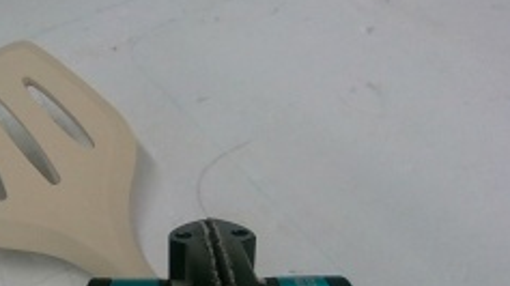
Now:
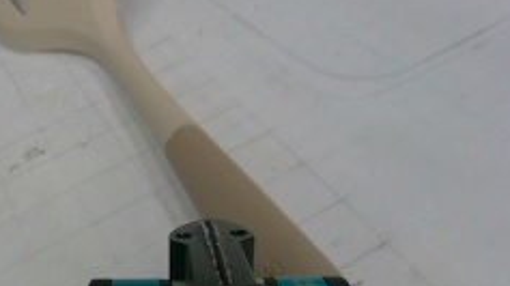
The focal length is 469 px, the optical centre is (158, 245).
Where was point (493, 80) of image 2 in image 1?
out of view
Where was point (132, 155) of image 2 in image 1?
out of view
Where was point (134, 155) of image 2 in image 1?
out of view
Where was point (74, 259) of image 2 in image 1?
out of view
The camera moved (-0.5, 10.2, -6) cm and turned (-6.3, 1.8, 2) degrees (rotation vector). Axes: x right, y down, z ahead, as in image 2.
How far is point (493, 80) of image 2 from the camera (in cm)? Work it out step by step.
In image 1: out of view, so can't triangulate
Depth ~ 16.3 cm
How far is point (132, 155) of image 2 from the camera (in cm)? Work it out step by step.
In image 1: out of view, so can't triangulate
Depth ~ 17.4 cm
